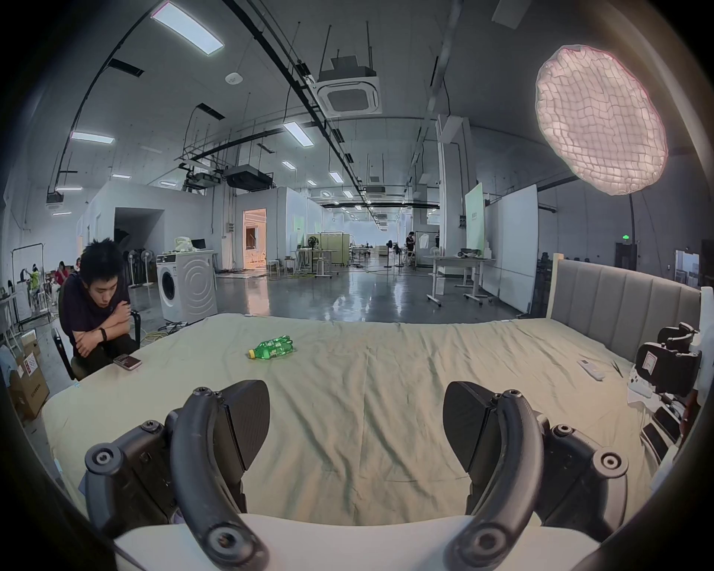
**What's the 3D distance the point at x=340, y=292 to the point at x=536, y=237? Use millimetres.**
3370 millimetres

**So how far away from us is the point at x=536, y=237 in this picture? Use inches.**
79.6 inches

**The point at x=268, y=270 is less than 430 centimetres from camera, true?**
no

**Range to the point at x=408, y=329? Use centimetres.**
92.9 centimetres

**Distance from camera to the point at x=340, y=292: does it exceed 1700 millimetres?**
yes

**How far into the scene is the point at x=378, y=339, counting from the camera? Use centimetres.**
83.0 centimetres

